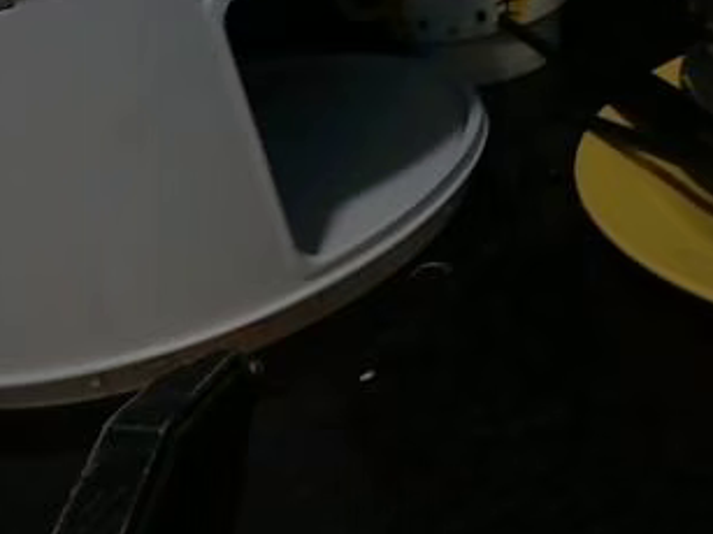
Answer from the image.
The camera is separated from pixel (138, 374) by 263 millimeters.
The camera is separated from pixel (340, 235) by 283 millimeters.
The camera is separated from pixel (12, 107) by 230 millimeters.
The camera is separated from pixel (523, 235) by 289 millimeters.
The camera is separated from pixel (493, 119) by 372 millimeters.
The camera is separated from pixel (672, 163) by 277 millimeters.
